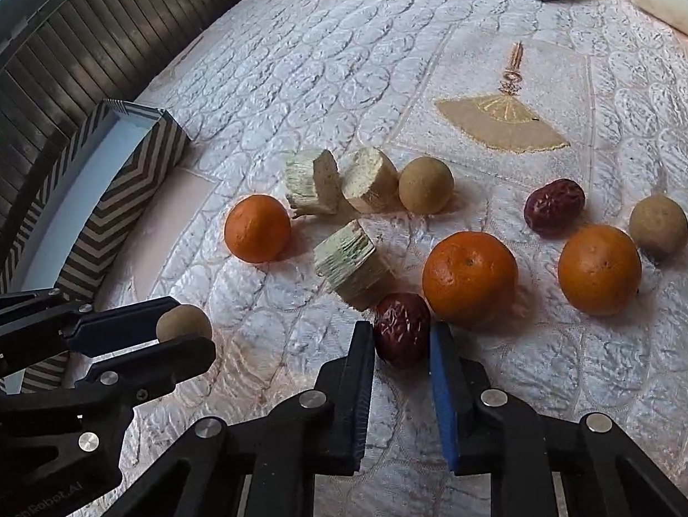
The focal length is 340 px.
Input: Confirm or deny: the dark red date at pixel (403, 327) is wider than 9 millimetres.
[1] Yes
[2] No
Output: 1
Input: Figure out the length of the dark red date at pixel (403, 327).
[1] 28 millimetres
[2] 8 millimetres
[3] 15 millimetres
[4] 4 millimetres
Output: 1
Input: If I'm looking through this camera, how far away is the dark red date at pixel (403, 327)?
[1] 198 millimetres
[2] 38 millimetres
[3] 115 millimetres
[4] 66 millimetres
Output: 3
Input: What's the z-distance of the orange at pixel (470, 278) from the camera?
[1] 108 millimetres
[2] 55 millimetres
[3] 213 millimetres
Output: 1
